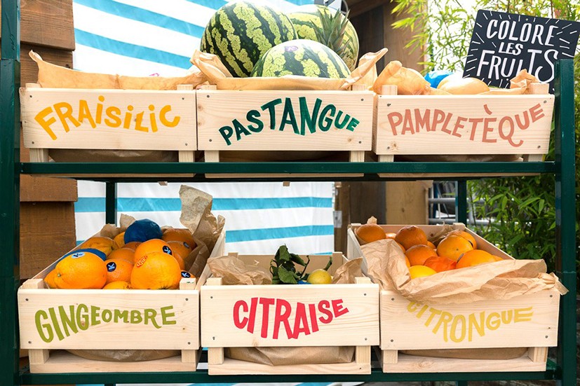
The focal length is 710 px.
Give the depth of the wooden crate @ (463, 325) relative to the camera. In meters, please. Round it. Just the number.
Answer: 1.2
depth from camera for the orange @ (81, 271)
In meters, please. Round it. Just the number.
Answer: 1.2
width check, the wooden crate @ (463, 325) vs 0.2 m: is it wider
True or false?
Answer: True.
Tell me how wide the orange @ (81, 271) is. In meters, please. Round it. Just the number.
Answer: 0.1
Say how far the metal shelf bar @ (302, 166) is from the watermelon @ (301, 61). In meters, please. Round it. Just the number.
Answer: 0.2
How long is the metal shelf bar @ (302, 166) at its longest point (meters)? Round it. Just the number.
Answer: 0.9
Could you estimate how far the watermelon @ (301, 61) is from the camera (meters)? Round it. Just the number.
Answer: 1.3
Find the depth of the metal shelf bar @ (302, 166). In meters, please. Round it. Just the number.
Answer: 1.2
